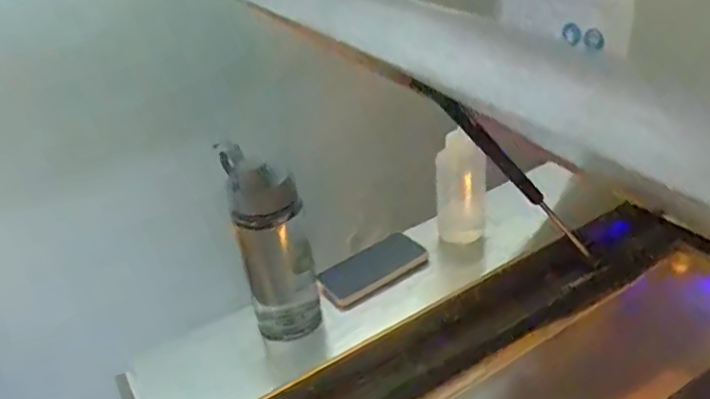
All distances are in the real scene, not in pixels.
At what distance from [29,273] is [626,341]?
34.66 inches

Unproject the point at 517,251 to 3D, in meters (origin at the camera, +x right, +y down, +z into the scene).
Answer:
(0.255, 0.082, 0.956)

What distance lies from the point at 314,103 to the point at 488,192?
38.2cm

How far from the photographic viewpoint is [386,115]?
0.821m

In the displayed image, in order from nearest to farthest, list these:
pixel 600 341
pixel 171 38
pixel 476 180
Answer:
pixel 171 38, pixel 600 341, pixel 476 180

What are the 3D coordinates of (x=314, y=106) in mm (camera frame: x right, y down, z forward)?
(-49, -113, 731)

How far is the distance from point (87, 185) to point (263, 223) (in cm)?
21.8

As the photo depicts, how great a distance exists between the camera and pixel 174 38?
0.434 meters

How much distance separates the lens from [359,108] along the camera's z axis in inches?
30.78

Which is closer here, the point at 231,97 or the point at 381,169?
the point at 231,97

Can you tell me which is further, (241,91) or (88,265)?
(88,265)

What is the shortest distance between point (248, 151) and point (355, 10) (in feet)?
0.762

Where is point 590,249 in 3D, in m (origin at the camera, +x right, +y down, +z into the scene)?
(0.366, 0.078, 0.950)

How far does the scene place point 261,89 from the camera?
0.635 m

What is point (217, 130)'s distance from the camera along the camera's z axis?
697mm

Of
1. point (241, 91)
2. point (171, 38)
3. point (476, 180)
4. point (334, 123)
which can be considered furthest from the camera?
point (476, 180)

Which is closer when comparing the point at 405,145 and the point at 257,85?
the point at 257,85

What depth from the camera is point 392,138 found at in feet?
2.868

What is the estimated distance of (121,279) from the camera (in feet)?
2.996

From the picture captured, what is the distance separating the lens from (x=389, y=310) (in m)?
0.858

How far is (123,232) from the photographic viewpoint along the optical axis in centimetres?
84.7

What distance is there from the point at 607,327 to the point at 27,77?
0.799 meters

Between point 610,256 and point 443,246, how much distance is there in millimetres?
257
